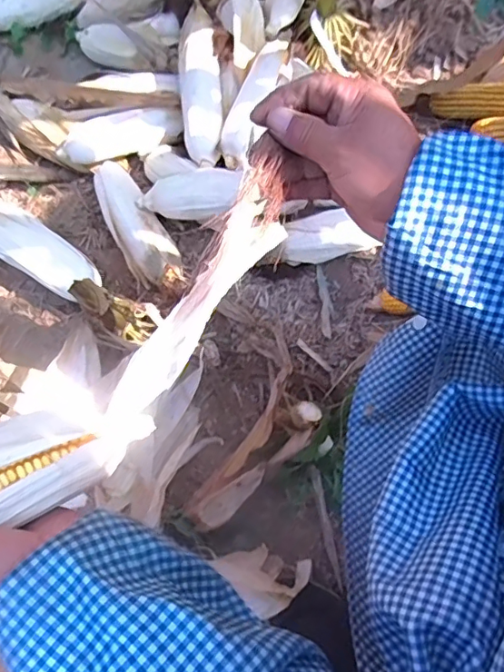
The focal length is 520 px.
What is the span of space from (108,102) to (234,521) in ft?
2.24

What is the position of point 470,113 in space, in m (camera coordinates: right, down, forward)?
(0.363, -0.368, 0.870)

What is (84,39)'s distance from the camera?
35.00 inches

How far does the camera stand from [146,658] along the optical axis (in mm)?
244

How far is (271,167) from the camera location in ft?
1.09

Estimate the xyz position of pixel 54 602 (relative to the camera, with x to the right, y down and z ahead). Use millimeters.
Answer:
(-100, 135, 256)

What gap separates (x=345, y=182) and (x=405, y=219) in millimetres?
46

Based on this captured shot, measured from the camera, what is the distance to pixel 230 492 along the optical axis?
26.41 inches

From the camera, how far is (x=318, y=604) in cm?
65.2

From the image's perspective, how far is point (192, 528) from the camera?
684mm

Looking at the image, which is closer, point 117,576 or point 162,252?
point 117,576

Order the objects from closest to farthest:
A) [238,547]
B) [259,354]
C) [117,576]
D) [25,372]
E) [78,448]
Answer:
[117,576] < [78,448] < [25,372] < [238,547] < [259,354]

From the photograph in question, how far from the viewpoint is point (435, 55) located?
97.6 cm

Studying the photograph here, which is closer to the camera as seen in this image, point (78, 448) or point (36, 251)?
point (78, 448)

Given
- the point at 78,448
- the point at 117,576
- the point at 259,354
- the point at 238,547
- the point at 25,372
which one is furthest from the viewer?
the point at 259,354

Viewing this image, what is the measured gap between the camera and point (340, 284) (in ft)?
2.70

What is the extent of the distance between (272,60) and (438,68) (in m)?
0.36

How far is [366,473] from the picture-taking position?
1.493 feet

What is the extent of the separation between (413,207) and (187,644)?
0.26 meters

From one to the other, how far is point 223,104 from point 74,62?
31.9 cm

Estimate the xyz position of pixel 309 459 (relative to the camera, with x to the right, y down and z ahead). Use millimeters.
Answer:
(82, 176, 726)

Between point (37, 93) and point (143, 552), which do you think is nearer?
point (143, 552)

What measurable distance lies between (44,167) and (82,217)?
10.5 centimetres
